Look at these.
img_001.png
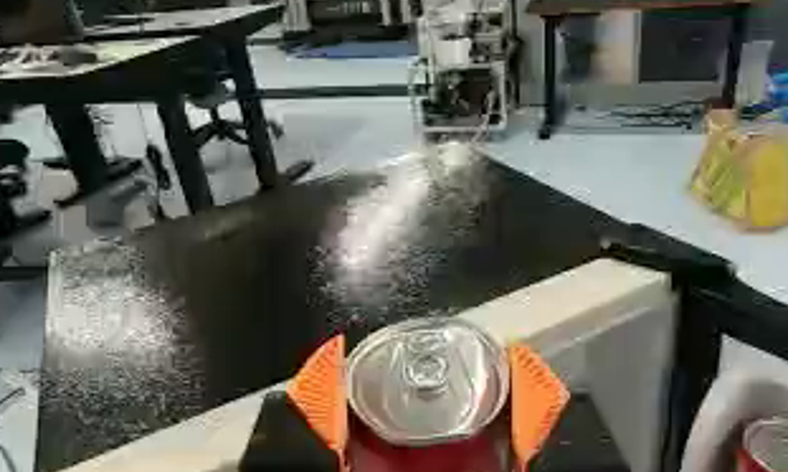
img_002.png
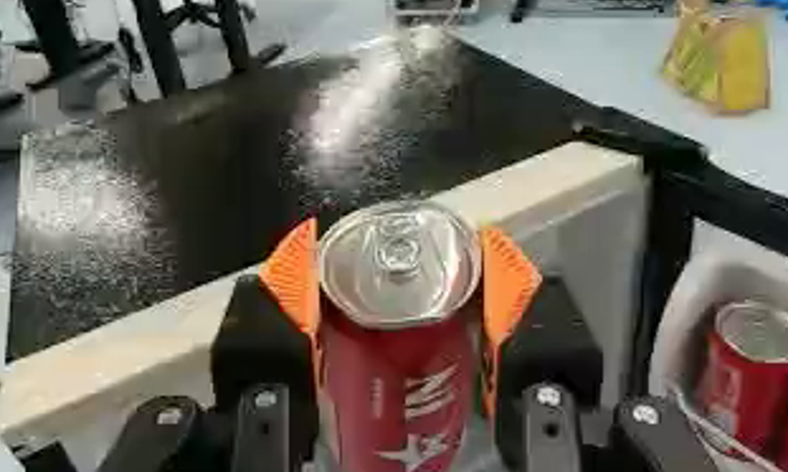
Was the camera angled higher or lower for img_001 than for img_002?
Higher.

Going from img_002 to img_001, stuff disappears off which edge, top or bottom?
Bottom.

